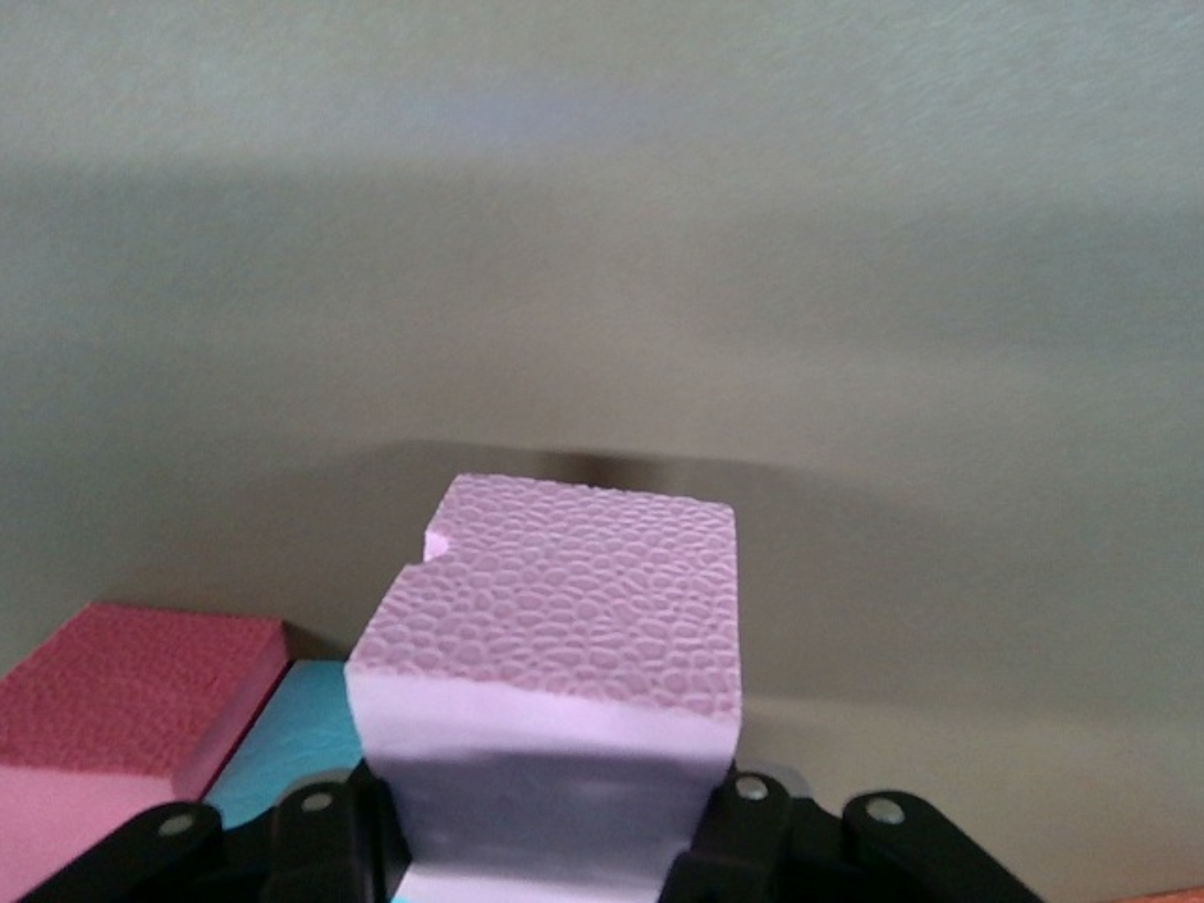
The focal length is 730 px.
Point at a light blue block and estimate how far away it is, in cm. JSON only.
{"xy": [303, 734], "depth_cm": 19.4}
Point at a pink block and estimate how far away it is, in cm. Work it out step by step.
Position in the image: (546, 672)
Edges: (351, 661), (740, 703)
Size in the image = √((740 - 351)² + (703 - 661)²) = 391 px
Physical size ≈ 5.7 cm
Distance = focal length · physical size / size in the image = 730 · 5.7 / 391 = 10.6 cm
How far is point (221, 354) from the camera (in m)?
0.184
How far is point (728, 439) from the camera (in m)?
0.187
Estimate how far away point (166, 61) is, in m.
0.158
